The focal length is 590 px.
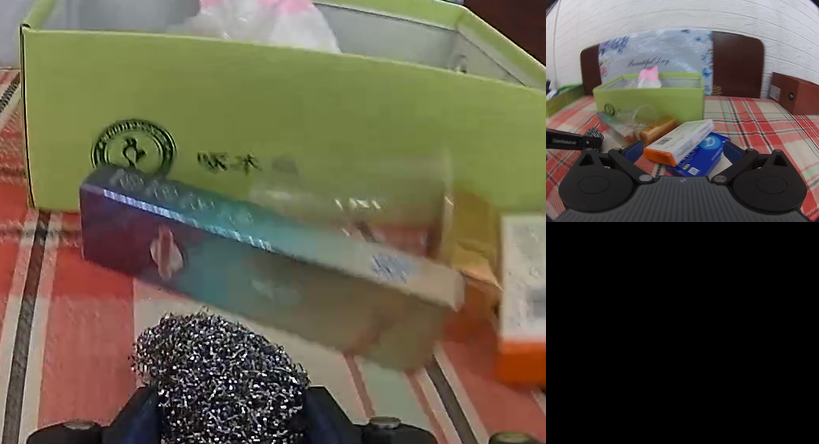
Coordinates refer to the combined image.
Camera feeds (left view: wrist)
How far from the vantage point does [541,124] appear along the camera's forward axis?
27.3 cm

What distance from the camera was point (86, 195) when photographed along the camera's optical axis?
213mm

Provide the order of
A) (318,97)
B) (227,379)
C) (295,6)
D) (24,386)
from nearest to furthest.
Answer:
1. (227,379)
2. (24,386)
3. (318,97)
4. (295,6)

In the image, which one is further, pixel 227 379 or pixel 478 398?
pixel 478 398

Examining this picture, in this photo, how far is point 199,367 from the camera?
136 mm

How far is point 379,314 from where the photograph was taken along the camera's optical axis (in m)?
0.20

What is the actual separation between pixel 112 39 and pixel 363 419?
16.7 centimetres

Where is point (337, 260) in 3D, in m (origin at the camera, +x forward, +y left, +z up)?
(0.201, -0.022, -0.013)

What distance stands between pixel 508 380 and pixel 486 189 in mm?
116

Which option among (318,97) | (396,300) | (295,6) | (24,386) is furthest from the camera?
(295,6)

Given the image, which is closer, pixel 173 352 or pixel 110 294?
pixel 173 352

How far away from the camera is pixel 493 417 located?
20.0cm

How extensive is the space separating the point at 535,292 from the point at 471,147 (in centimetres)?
8.0

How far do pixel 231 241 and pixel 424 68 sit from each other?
11.6 cm

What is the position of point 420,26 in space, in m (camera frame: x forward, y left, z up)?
(0.395, -0.107, 0.141)

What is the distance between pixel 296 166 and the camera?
0.26 m

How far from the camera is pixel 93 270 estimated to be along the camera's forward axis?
0.23m

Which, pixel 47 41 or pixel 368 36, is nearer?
pixel 47 41

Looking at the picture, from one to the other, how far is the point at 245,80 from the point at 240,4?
0.340 ft

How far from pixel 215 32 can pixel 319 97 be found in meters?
0.10

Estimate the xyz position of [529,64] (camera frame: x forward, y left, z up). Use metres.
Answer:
(0.320, -0.156, 0.096)

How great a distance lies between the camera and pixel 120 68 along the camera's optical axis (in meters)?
0.22

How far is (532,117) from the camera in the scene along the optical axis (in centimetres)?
26.9
